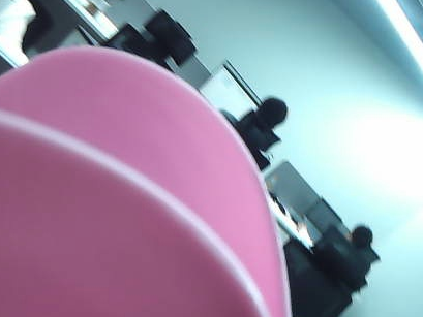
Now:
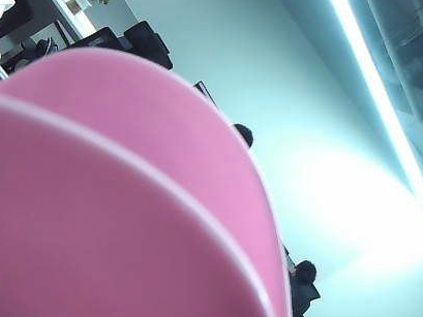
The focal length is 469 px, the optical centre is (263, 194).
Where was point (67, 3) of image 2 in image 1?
[85, 7]
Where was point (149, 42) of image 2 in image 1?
[171, 32]
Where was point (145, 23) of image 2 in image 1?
[164, 13]
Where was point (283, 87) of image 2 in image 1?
[311, 51]
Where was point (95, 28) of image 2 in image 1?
[117, 27]
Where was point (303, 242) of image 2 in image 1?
[354, 205]
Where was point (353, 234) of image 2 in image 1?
[404, 190]
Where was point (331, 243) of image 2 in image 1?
[383, 202]
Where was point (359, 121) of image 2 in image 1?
[394, 73]
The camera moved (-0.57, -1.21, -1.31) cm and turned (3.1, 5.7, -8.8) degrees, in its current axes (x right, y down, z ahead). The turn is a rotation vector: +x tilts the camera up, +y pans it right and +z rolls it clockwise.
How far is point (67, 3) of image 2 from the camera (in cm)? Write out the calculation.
Same point in image 1: (85, 7)
Lens distortion: small
Corrected for the turn = (85, 7) rotated by (-3.1, -5.7, 8.8) degrees = (64, 0)
Shift in x = 64 - 67 = -3 px, too small to triangulate
Estimated depth ≈ 323.9 cm
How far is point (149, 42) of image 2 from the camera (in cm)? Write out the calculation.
Same point in image 1: (171, 32)
Lens distortion: small
Corrected for the turn = (171, 32) rotated by (-3.1, -5.7, 8.8) degrees = (148, 41)
Shift in x = 148 - 149 = -1 px, too small to triangulate
Estimated depth ≈ 266.1 cm
